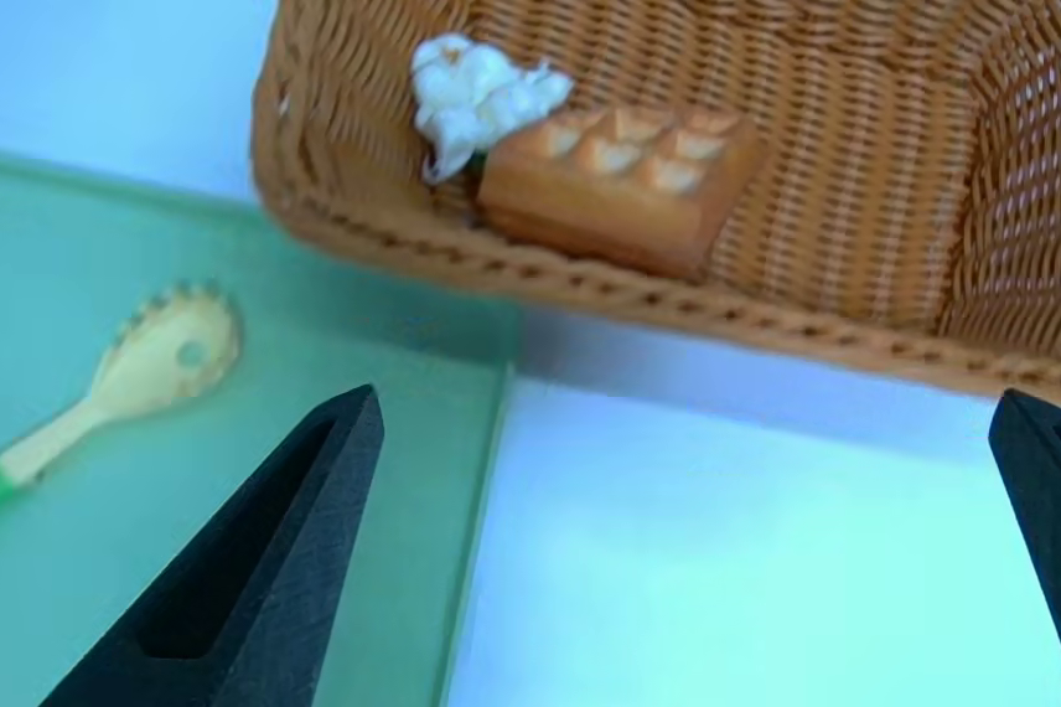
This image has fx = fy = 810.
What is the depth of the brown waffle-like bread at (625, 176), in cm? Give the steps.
True span ≈ 8.6 cm
Edges: (498, 143), (733, 205)
Apparent span = √((733 − 498)² + (205 − 143)²) = 243 px
Depth = focal length × true span ÷ apparent span = 810 × 8.6 ÷ 243 = 28.7 cm
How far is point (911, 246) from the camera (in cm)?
33.9
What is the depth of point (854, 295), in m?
0.336
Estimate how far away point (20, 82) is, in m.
0.325
